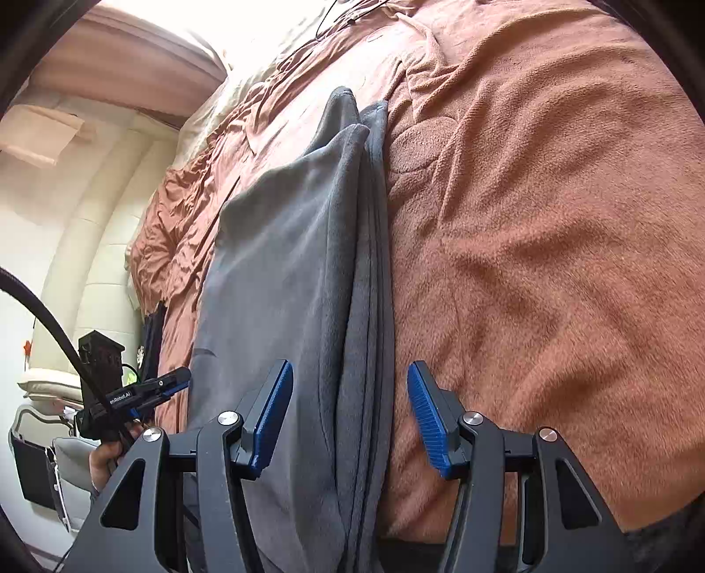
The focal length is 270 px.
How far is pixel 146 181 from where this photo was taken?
1.317 meters

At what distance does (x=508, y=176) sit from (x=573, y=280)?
7.0cm

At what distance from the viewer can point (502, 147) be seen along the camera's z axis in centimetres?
13.8

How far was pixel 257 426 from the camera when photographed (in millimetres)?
81

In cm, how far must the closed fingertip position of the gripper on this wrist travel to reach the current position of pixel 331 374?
2.7

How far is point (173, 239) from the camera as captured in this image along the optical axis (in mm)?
902

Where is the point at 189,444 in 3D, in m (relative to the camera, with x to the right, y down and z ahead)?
(-0.052, 0.047, 0.072)

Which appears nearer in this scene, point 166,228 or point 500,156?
point 500,156

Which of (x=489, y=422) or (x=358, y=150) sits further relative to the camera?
(x=358, y=150)

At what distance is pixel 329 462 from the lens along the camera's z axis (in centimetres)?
13.8

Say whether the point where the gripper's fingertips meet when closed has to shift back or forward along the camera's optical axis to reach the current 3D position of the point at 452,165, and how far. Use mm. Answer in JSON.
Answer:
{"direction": "forward", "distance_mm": 30}

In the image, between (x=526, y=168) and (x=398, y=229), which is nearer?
(x=526, y=168)

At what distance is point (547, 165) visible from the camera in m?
0.116

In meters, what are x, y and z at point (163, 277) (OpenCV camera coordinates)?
(-0.705, -0.077, 0.898)

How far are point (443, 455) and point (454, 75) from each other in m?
0.270

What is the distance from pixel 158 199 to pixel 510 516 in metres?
1.441

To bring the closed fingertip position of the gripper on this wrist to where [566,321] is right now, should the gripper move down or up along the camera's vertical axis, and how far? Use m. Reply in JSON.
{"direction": "up", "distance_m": 0.026}

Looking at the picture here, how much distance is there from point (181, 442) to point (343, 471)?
0.310 feet

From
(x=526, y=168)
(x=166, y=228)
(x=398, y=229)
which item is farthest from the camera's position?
(x=166, y=228)

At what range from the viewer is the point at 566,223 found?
10.4 cm

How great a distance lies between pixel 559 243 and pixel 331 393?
14.3cm

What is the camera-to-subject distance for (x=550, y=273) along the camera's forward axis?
0.109 m

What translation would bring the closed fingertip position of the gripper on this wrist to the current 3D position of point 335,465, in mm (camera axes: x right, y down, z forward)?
(-10, 57, 8)

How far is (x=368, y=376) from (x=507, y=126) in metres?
0.178

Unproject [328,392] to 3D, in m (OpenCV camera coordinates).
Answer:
(-0.012, 0.052, 0.150)

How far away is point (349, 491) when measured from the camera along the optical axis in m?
0.130

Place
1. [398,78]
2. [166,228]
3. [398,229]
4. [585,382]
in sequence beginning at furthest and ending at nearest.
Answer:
[166,228]
[398,78]
[398,229]
[585,382]
